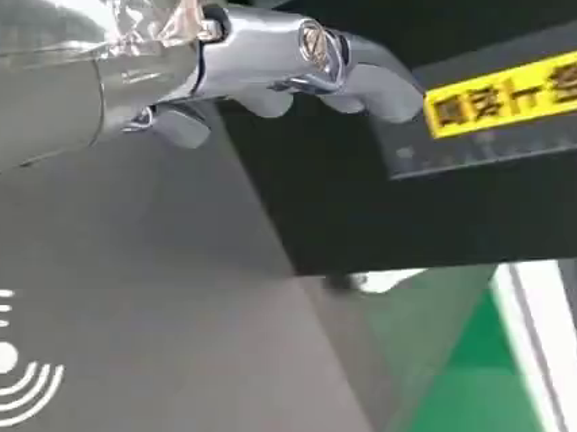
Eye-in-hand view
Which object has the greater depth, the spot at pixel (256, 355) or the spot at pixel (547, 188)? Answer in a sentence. Seen from the camera, of the spot at pixel (256, 355) and the spot at pixel (547, 188) the further one is the spot at pixel (256, 355).
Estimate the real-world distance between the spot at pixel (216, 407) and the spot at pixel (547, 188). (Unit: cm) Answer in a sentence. The spot at pixel (216, 407) and the spot at pixel (547, 188) are 18.8 centimeters apart.
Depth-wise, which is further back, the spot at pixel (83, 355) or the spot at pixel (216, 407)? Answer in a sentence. Measured from the camera, the farther of the spot at pixel (83, 355) and the spot at pixel (216, 407) is the spot at pixel (216, 407).
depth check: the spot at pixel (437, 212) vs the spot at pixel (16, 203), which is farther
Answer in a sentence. In terms of distance to the camera, between the spot at pixel (437, 212) and the spot at pixel (16, 203) the larger belongs to the spot at pixel (437, 212).
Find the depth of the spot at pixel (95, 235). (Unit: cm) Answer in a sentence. In camera coordinates, the spot at pixel (95, 235) has a depth of 25.6 centimeters.
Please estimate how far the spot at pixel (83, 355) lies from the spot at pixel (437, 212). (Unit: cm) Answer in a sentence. The distance from the spot at pixel (83, 355) to the spot at pixel (437, 212) is 17.0 centimeters.
